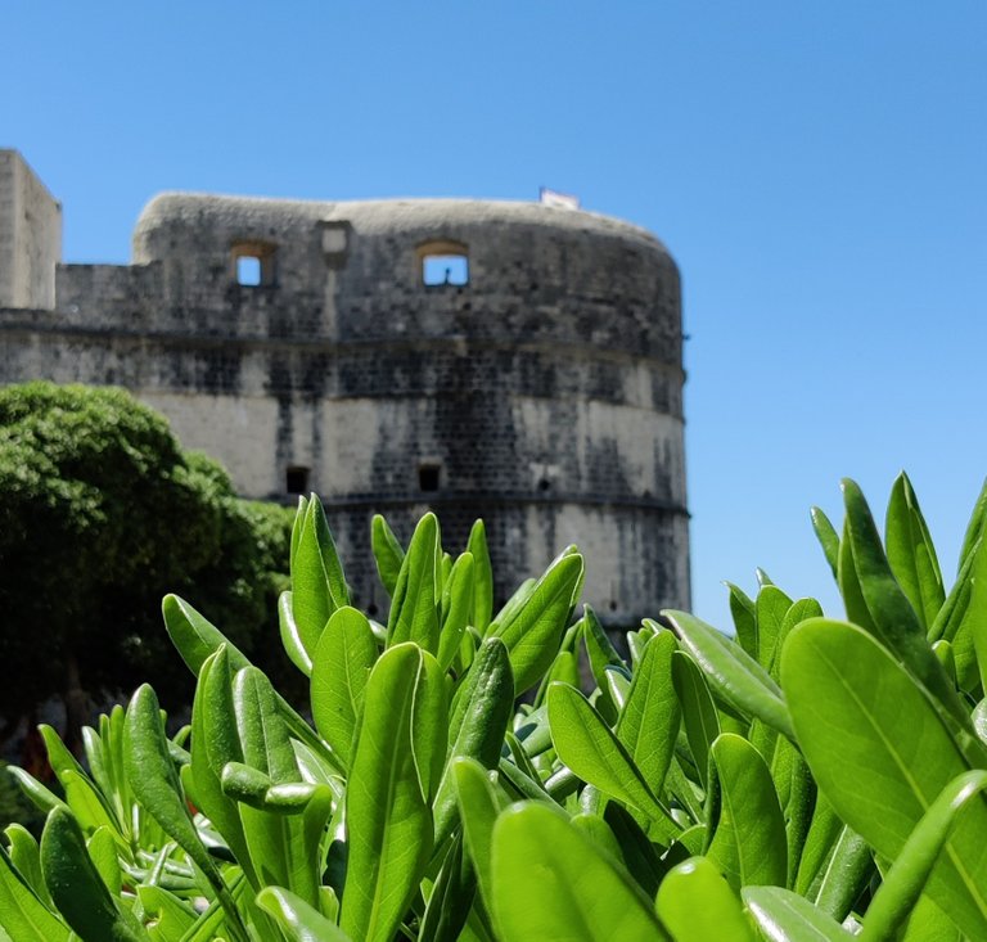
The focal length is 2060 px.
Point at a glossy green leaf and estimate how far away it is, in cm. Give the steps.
Location: (900, 617)
Edges: (843, 481), (972, 758)
Size in the image = sqrt((972 - 843)**2 + (758 - 481)**2) = 306 px
True size ~ 7.2 cm
Depth = focal length * true size / size in the image = 2060 * 7.2 / 306 = 48.5 cm
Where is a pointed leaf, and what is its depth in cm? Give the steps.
Location: (391, 796)
Edges: (372, 938), (406, 645)
Size in the image = sqrt((406 - 372)**2 + (938 - 645)**2) = 295 px
True size ~ 7.8 cm
Depth = focal length * true size / size in the image = 2060 * 7.8 / 295 = 54.5 cm
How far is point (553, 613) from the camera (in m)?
0.715
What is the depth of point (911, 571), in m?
0.701
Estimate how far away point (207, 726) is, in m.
0.610
